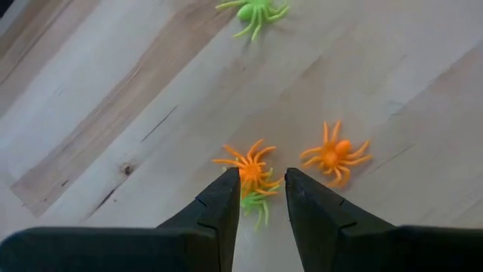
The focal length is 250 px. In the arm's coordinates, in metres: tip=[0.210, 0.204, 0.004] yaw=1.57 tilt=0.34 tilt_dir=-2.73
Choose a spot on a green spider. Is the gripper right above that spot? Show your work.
Green spider: at (249, 200)
Going straight down, the gripper lands at: (267, 174)
Gap right in the image ~ -0.009 m
Gap up in the image ~ -0.014 m
Image right, in the arm's axes = (cos(yaw), sin(yaw)) = (cos(1.57), sin(1.57)) = (0.001, 1.000)
Image up, in the arm's axes = (-sin(yaw), cos(yaw)) = (-1.000, 0.001)
Move = gap right * image right + gap up * image up = -0.009 * (0.001, 1.000) + (-0.014) * (-1.000, 0.001) = (0.014, -0.009) m
New position = tip + move = (0.210, 0.204) + (0.014, -0.009) = (0.224, 0.195) m
Distance to move = sqrt(0.014**2 + (-0.009)**2) = 0.017 m
Lined up (within 0.02 m)? 0.017 < 0.02, so yes
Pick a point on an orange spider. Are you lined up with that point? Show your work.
Orange spider: at (248, 168)
Going straight down, the gripper lands at: (267, 174)
Gap right in the image ~ -0.009 m
Gap up in the image ~ 0.003 m
Image right, in the arm's axes = (cos(yaw), sin(yaw)) = (cos(1.57), sin(1.57)) = (0.001, 1.000)
Image up, in the arm's axes = (-sin(yaw), cos(yaw)) = (-1.000, 0.001)
Move = gap right * image right + gap up * image up = -0.009 * (0.001, 1.000) + 0.003 * (-1.000, 0.001) = (-0.003, -0.009) m
New position = tip + move = (0.210, 0.204) + (-0.003, -0.009) = (0.207, 0.195) m
Distance to move = sqrt((-0.003)**2 + (-0.009)**2) = 0.009 m
Lined up (within 0.02 m)? 0.009 < 0.02, so yes
